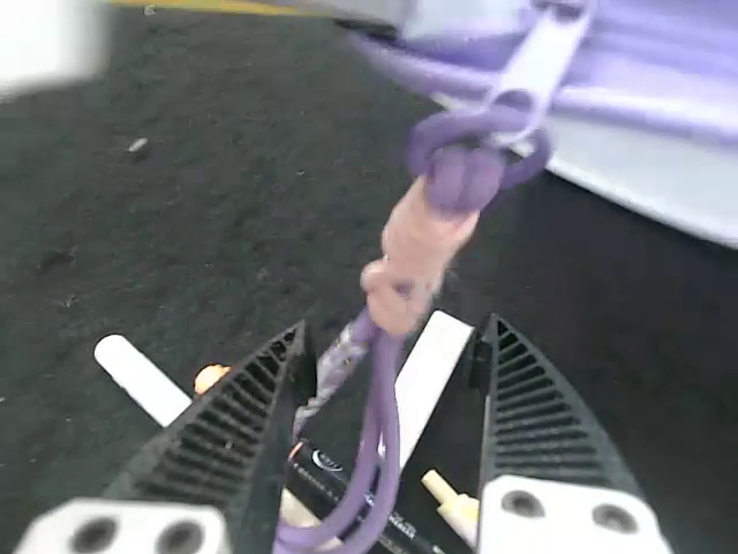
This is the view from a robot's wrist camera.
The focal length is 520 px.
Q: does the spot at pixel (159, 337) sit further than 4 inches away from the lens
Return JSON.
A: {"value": true}
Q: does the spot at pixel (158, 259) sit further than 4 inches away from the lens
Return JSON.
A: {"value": true}
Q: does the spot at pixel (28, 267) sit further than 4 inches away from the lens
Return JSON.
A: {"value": true}
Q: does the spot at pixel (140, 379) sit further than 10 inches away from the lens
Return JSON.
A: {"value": false}
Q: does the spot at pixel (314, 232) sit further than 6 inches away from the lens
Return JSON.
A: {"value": true}
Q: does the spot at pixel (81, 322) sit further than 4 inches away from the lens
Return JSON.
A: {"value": true}
